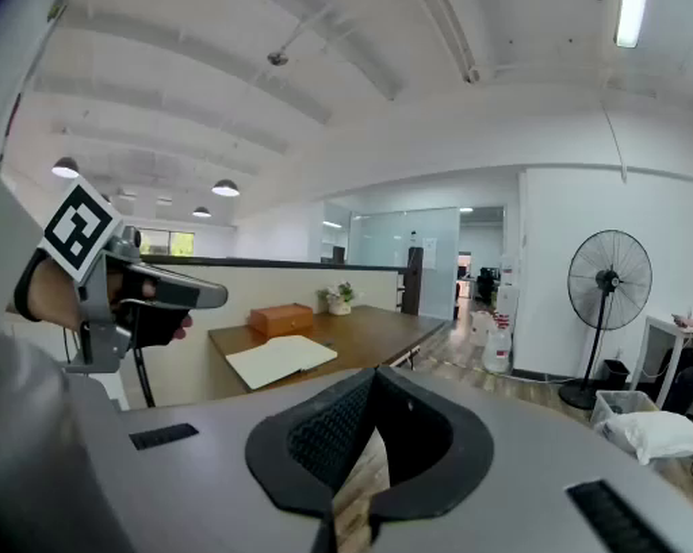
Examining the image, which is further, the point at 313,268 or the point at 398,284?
the point at 398,284

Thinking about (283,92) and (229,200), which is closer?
(283,92)

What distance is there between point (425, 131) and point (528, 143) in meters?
1.25

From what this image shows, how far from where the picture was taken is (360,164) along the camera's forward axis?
284.5cm

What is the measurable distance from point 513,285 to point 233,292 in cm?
318.1

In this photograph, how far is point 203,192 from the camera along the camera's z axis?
16.127 ft

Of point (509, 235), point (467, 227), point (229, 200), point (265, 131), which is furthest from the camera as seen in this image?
point (229, 200)

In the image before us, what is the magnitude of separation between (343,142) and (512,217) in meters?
3.28

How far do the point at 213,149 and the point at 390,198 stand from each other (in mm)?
4098

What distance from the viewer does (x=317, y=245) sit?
4.30 m

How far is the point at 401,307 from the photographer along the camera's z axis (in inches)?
88.30

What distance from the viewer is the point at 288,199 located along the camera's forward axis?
13.704ft

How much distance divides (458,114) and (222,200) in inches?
239.91

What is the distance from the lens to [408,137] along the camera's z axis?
227.3 centimetres

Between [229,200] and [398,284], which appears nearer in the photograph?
[398,284]

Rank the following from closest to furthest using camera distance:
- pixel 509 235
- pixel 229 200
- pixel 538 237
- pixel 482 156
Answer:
pixel 538 237, pixel 482 156, pixel 509 235, pixel 229 200

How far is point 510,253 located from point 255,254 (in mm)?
5855

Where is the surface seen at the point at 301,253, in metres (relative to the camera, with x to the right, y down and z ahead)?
(-0.901, -0.450, 4.021)

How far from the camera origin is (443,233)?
3.79 metres

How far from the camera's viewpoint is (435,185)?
3.71 meters

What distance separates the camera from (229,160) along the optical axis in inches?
160.75

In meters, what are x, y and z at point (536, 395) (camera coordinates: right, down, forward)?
(1.560, 1.055, 1.141)

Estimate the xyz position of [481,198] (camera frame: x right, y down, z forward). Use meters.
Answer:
(2.506, -1.489, 3.167)
